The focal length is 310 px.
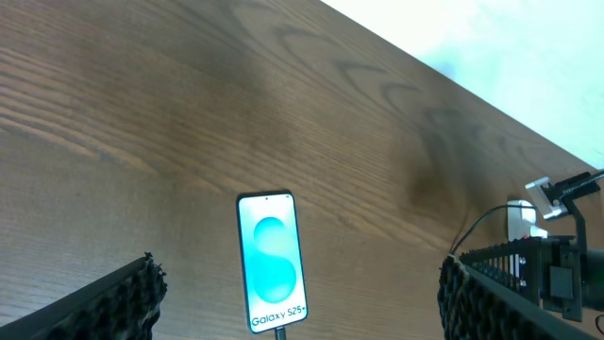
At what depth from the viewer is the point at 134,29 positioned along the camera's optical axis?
1.170 ft

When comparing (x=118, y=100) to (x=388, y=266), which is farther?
(x=388, y=266)

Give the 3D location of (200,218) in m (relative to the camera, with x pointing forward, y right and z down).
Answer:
(0.349, -0.118, 0.055)

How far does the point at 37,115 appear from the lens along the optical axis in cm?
29.7

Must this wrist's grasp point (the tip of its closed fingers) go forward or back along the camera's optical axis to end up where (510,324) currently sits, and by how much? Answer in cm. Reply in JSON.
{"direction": "back", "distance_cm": 2.6}

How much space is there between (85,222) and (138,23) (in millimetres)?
234

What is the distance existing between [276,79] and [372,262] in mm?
296

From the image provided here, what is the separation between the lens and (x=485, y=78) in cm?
60.9

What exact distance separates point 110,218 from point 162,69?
17.9cm

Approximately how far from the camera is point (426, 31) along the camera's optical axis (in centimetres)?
52.6

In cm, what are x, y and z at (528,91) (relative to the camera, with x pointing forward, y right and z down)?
(62.1, 45.7, -16.2)

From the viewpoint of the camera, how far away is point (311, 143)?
1.440 ft

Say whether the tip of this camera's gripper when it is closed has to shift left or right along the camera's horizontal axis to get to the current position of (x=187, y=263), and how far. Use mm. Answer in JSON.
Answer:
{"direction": "left", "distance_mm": 127}

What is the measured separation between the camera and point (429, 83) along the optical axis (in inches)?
23.30

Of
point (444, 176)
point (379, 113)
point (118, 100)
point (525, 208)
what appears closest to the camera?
point (118, 100)

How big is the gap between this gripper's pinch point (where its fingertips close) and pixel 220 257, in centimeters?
28.0

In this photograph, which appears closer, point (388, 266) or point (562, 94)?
point (388, 266)

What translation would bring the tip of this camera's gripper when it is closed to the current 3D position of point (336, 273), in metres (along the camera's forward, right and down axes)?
(0.321, 0.044, 0.106)

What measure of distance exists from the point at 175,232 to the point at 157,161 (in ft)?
0.269

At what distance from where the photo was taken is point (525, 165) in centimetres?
69.8

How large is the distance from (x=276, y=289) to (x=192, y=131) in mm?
213

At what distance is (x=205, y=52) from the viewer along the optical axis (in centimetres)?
39.1

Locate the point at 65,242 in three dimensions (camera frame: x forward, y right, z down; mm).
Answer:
(288, -227, 68)

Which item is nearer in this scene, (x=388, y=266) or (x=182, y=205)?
(x=182, y=205)

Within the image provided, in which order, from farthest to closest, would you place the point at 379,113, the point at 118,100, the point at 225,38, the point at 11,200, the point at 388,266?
the point at 379,113 → the point at 388,266 → the point at 225,38 → the point at 118,100 → the point at 11,200

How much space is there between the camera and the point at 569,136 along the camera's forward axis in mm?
749

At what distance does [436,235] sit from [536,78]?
37.1 cm
